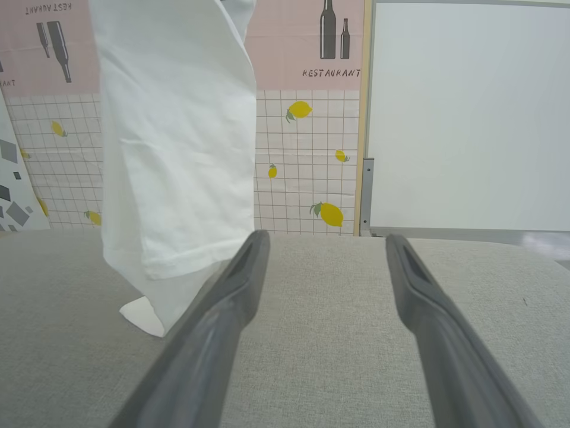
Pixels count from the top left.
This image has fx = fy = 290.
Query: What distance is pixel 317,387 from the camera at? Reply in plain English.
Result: Pixel 317,387 is at a depth of 10.1 inches.
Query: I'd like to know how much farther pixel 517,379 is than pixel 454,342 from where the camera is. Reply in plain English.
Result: Along the optical axis, pixel 517,379 is offset behind pixel 454,342 by 7.3 inches.
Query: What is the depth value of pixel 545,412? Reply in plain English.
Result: The range from the camera to pixel 545,412 is 8.6 inches.
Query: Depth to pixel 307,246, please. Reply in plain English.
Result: In this image, the depth of pixel 307,246 is roughly 19.4 inches.
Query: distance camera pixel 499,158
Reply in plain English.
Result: The camera's distance to pixel 499,158 comes out to 39.2 inches.
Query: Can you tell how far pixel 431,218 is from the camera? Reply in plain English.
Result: Pixel 431,218 sits 44.5 inches from the camera.
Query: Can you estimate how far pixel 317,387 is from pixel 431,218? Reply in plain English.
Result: As the crow flies, pixel 431,218 to pixel 317,387 is 41.3 inches.
